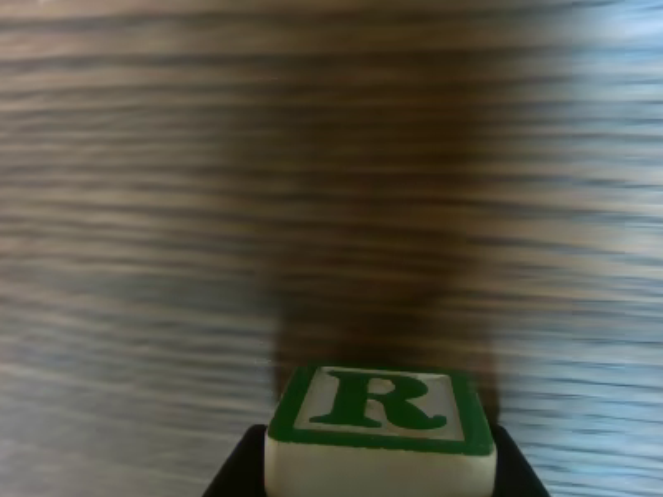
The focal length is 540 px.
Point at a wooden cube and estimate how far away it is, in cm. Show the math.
Position in the image: (381, 449)
Edge pixels: (265, 464), (495, 464)
Size in the image = 495 − 265 = 230 px
True size ≈ 2.8 cm
Distance = focal length × true size ÷ size in the image = 540 × 2.8 ÷ 230 = 6.6 cm
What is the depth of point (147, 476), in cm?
12.0
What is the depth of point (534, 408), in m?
0.094
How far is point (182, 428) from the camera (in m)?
0.112
